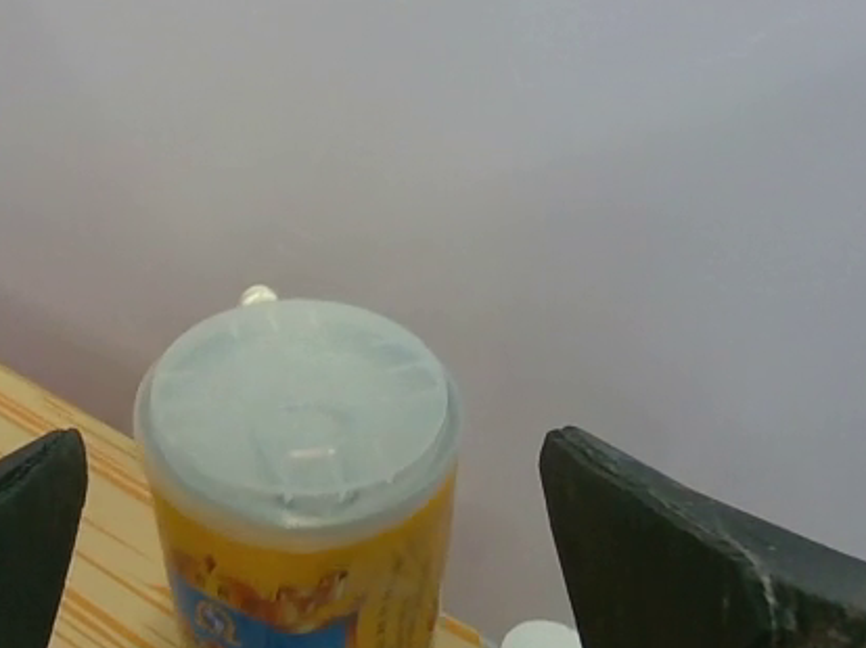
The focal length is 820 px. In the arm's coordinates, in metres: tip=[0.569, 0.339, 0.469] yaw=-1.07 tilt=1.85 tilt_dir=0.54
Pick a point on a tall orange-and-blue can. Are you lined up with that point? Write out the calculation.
Tall orange-and-blue can: at (295, 563)
Going straight down, the gripper lands at: (312, 462)
Gap right in the image ≈ -0.001 m
Gap up in the image ≈ -0.011 m
Image right, in the arm's axes = (cos(yaw), sin(yaw)) = (cos(-1.07), sin(-1.07)) = (0.480, -0.877)
Image up, in the arm's axes = (-sin(yaw), cos(yaw)) = (0.877, 0.480)
Move = gap right × image right + gap up × image up = -0.001 × (0.480, -0.877) + (-0.011) × (0.877, 0.480) = (-0.010, -0.004) m
Target = tip + move = (0.569, 0.339) + (-0.010, -0.004) = (0.559, 0.335) m
Length of the move = √((-0.010)² + (-0.004)²) = 0.011 m
Lined up (within 0.02 m)? 0.011 < 0.02, so yes
